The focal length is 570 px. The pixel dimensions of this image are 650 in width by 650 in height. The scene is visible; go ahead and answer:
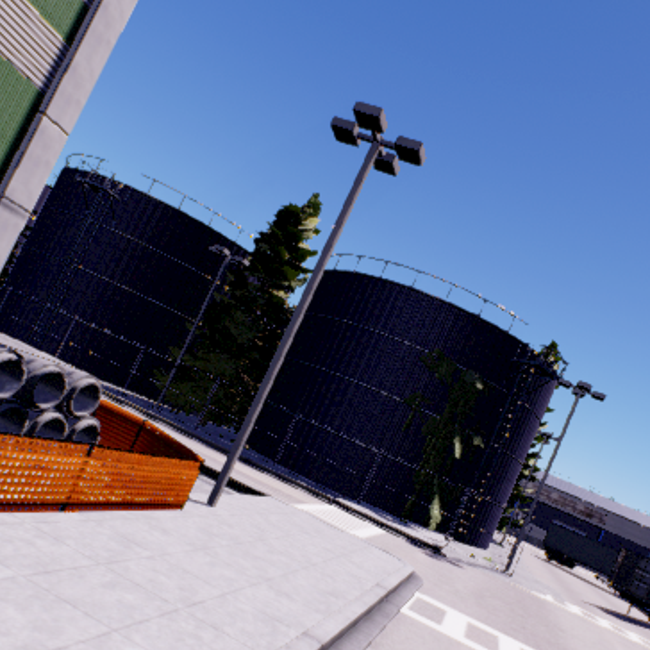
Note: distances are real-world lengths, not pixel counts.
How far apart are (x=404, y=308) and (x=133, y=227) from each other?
1911cm

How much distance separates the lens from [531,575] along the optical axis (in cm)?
2973

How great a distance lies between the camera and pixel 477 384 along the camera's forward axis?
102ft

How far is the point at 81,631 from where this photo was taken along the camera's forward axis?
17.7 feet

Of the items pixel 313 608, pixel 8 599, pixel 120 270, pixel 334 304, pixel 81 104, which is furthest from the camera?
pixel 120 270

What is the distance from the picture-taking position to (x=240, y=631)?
22.2ft

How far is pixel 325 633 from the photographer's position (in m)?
7.76

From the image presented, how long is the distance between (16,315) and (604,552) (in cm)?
5032

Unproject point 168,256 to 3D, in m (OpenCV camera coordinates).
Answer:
(-9.99, -4.12, 40.22)

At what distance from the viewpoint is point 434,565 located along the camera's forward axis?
65.8 ft

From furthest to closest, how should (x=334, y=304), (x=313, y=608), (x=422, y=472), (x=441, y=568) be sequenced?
(x=334, y=304) > (x=422, y=472) > (x=441, y=568) > (x=313, y=608)

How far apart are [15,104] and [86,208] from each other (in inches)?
988

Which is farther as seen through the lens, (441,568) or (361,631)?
(441,568)

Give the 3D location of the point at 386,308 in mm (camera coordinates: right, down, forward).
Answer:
(3687, -762, 32983)

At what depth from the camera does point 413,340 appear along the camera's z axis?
31931 millimetres

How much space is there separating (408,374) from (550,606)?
46.2ft

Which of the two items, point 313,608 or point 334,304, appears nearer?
point 313,608

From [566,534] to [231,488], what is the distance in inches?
1735

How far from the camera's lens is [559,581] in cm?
3544

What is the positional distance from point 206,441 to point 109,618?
2260cm

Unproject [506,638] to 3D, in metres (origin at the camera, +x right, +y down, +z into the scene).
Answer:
(4.60, 7.94, 13.03)

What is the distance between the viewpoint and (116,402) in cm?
2964
